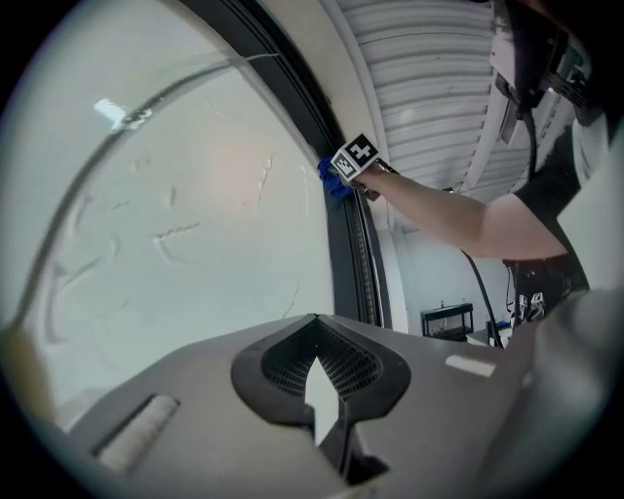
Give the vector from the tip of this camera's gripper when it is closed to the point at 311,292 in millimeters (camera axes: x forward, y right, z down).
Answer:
(140, -9, 31)

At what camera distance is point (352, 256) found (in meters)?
0.343

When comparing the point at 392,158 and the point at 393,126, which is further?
the point at 392,158

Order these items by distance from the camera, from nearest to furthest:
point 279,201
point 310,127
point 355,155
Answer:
point 279,201
point 355,155
point 310,127

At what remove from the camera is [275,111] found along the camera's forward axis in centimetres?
26.9

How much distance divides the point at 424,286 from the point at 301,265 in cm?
328.5

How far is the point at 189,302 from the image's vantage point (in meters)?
0.086

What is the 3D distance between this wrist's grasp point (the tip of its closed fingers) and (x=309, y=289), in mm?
138

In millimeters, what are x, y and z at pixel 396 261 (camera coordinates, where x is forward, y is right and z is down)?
(2403, 1504, 306)

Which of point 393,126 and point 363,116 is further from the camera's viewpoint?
point 393,126

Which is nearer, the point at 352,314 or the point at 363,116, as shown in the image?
the point at 352,314

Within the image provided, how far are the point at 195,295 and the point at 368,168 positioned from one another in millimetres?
367

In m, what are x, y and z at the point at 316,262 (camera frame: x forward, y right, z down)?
(0.294, 0.009, 0.036)

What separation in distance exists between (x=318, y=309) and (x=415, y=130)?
2010 mm

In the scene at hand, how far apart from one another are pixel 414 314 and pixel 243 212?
3.217 metres

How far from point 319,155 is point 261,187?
1.228ft

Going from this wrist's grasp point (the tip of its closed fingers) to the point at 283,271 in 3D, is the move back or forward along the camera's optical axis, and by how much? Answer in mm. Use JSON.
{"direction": "forward", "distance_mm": 85}

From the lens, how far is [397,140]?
4.397 ft

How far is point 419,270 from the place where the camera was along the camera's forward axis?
2.621 metres

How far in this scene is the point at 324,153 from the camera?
0.457m

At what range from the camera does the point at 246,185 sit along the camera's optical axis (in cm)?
16.4

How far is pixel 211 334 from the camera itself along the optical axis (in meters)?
0.093

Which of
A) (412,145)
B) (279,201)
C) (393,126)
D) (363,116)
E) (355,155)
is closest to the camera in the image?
(279,201)

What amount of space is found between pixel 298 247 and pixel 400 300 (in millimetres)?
2510

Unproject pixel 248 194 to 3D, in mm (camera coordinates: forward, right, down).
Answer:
(165, -77, -61)

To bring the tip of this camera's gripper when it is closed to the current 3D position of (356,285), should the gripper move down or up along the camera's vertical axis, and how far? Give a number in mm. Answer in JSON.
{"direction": "down", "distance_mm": 38}

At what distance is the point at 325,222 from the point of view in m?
0.394
